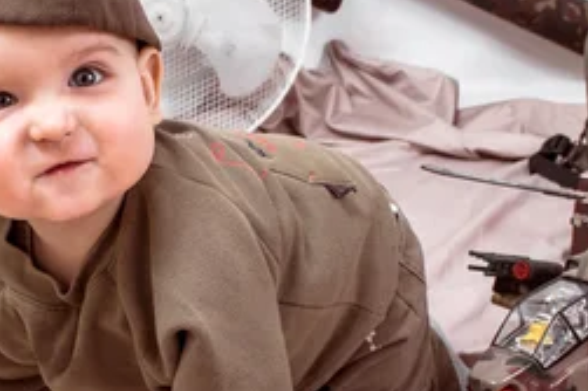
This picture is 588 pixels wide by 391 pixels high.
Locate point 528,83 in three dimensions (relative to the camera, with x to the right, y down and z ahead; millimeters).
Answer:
(624, -299, 2778)

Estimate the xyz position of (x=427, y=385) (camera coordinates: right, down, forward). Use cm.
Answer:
(15, 22, 114)

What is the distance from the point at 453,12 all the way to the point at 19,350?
2041mm

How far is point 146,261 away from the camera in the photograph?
81 cm

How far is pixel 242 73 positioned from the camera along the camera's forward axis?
1941 millimetres

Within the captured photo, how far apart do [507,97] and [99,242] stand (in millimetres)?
2120

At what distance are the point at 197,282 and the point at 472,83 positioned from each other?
2121 millimetres

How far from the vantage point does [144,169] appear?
749 millimetres

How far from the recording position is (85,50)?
27.9 inches

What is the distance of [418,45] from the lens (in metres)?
2.74

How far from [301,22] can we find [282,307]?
1.20 metres

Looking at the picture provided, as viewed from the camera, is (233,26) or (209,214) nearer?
(209,214)

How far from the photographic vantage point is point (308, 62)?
8.88ft

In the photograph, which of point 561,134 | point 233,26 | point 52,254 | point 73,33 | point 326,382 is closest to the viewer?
point 73,33

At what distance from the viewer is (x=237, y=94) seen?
1.98 meters

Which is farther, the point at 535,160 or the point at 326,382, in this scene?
the point at 535,160

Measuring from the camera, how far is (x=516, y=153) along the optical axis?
2.26 metres

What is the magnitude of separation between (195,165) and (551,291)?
20.2 inches

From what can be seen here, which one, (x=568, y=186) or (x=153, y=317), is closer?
(x=153, y=317)

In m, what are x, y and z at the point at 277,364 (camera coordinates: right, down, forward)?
(-0.01, 0.14, 0.80)

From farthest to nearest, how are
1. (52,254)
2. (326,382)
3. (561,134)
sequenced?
(561,134) > (326,382) > (52,254)

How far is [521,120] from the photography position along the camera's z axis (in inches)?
99.6

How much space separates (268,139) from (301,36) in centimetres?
102
